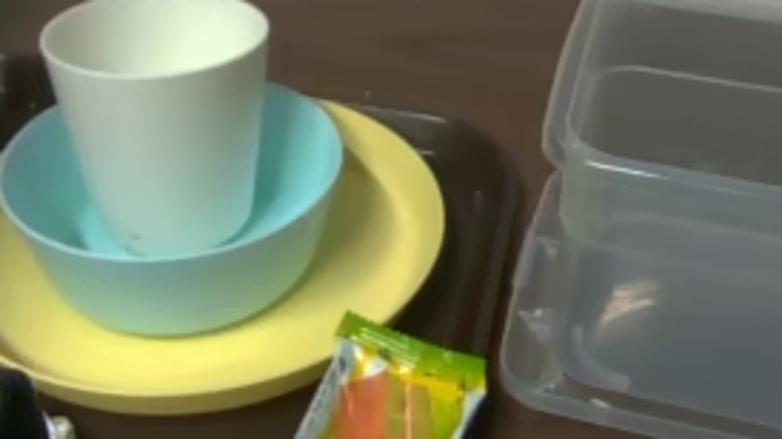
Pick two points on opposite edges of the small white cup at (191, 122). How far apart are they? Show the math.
Physical size ≈ 6.3 cm
Edges: (67, 122), (261, 122)
Size in pixels = 261 − 67 = 194 px
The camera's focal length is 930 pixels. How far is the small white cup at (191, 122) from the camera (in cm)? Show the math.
Distance = focal length × physical size / size in pixels = 930 × 6.3 / 194 = 30.2 cm
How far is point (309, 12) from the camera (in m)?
0.56
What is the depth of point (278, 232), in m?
0.31
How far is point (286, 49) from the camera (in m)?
0.52
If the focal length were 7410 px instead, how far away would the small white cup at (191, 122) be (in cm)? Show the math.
Distance = focal length × physical size / size in pixels = 7410 × 6.3 / 194 = 240.6 cm
